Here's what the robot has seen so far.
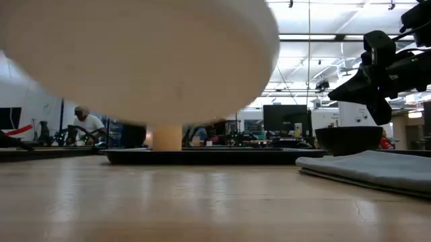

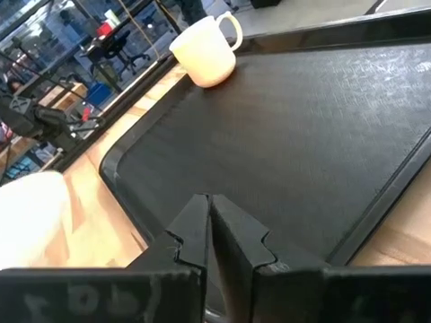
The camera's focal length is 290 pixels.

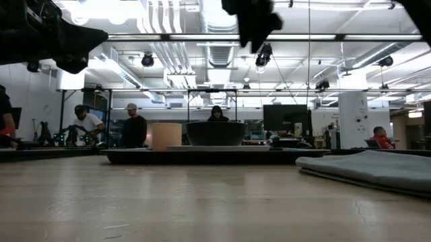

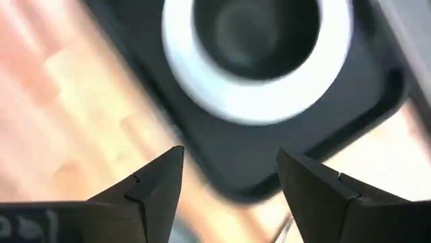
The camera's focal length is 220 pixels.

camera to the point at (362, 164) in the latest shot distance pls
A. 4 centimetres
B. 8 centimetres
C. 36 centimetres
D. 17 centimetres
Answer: C.
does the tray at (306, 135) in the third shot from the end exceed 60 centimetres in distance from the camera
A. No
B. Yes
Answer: A.
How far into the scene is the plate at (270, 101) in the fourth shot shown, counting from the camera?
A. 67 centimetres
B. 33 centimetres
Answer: B.
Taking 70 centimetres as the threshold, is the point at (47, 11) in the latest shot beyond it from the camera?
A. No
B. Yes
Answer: A.
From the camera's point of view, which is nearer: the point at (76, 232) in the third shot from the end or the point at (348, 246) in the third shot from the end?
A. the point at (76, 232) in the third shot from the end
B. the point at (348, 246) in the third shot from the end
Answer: B.
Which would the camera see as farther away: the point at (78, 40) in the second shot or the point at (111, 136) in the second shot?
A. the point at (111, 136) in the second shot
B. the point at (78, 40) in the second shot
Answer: B.
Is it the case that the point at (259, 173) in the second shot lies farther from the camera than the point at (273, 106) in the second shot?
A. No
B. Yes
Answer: A.
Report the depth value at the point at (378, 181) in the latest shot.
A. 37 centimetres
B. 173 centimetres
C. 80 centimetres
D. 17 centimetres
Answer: A.
